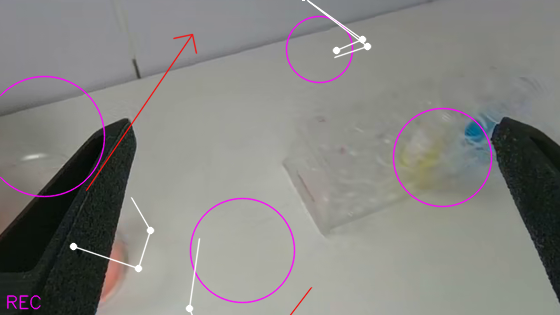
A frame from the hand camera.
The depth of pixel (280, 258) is 388 mm.
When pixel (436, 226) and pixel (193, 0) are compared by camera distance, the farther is pixel (193, 0).
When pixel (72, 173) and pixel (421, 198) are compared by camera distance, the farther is pixel (421, 198).
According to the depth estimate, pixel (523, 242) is 398 mm from the camera.
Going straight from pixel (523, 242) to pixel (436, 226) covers 76 mm.
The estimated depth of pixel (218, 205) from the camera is 419 mm.
